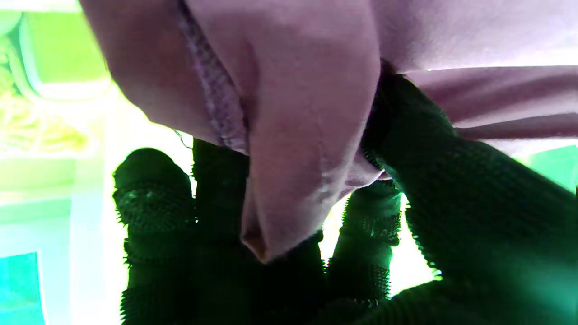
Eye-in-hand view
does the spot at pixel x=69, y=138 exceed 0.1 meters in distance from the camera
Return a boolean.
True

does the spot at pixel x=21, y=220 exceed 0.1 meters in distance from the camera
Return a boolean.
True

does the spot at pixel x=88, y=82 exceed 0.6 meters in distance from the camera
Return a boolean.
False

does the spot at pixel x=86, y=49 exceed 0.2 meters in distance from the camera
Return a boolean.
True

does the spot at pixel x=89, y=49 exceed 0.52 meters in distance from the camera
Return a boolean.
False

does the spot at pixel x=29, y=160 exceed 0.2 meters in distance from the camera
Return a boolean.
True

Depth reading at the spot at pixel x=168, y=138? No need to be exact.
Approximately 0.38 meters.

Find the distance between the spot at pixel x=89, y=49 and the spot at pixel x=21, y=220. No need to be exact.
Approximately 0.23 meters.

